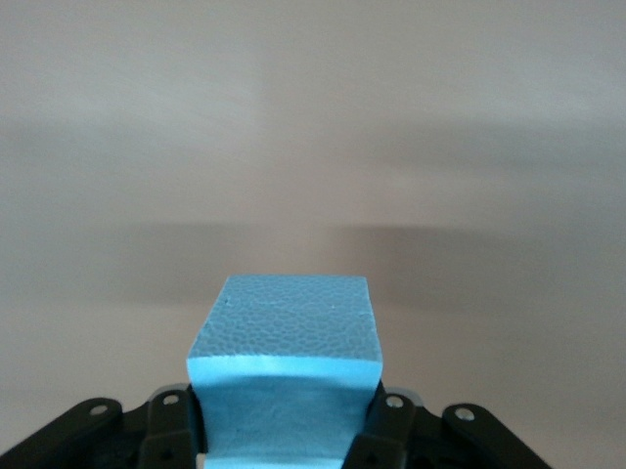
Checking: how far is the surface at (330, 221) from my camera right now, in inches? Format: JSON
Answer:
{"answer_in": 11}
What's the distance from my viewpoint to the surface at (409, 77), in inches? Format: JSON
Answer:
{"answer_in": 10}
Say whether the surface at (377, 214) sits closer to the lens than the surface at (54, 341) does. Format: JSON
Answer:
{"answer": true}
